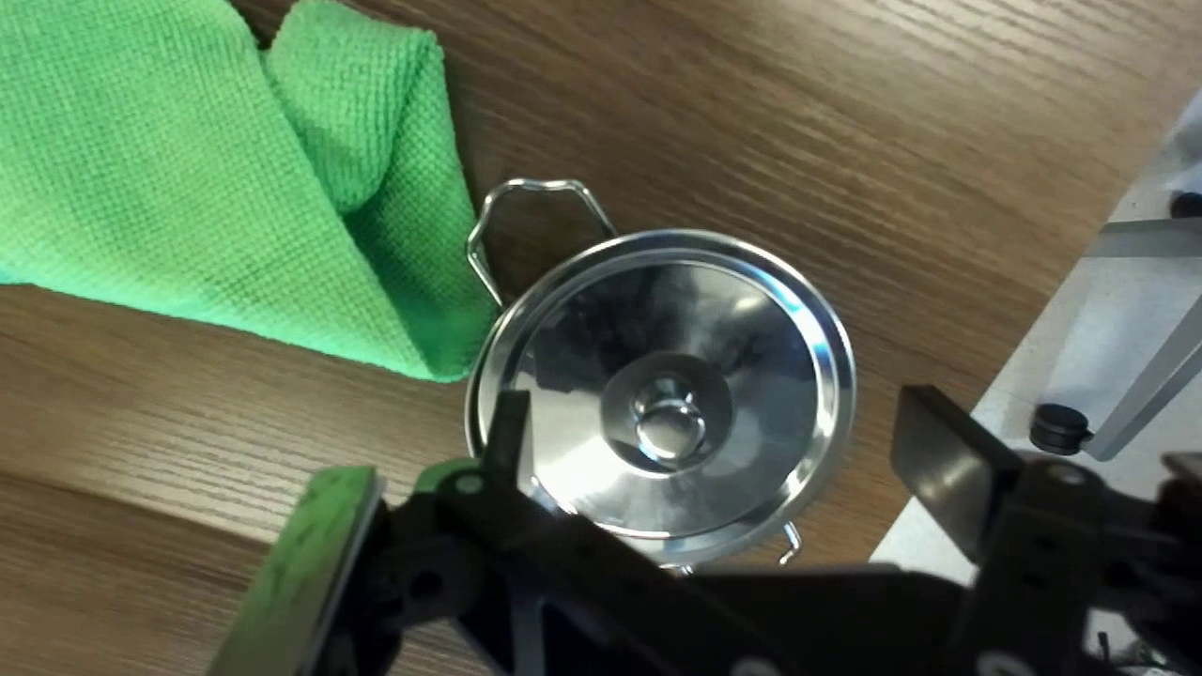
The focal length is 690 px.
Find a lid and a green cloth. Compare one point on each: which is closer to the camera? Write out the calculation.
Lid: at (670, 344), depth ≈ 17.8 cm
Green cloth: at (236, 193), depth ≈ 15.6 cm
Comparison: 15.6 < 17.8
Closer: green cloth
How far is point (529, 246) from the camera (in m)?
0.195
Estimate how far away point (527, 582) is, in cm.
9.1
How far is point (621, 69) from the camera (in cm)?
17.9
